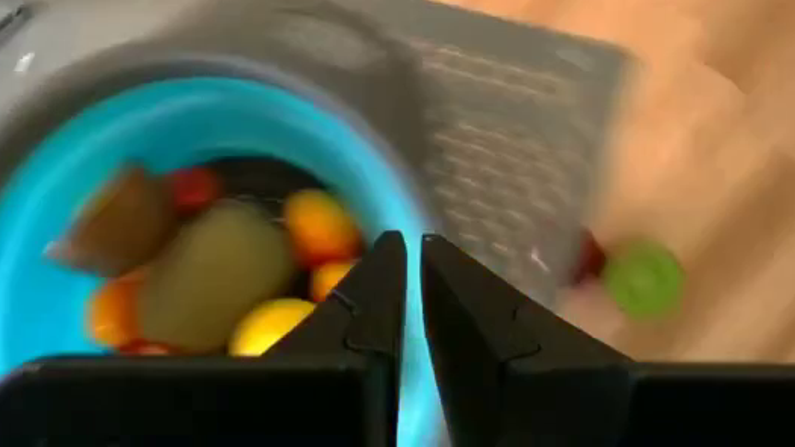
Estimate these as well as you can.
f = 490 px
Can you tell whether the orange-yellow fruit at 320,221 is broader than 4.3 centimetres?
no

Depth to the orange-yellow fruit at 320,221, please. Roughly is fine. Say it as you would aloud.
twenty centimetres

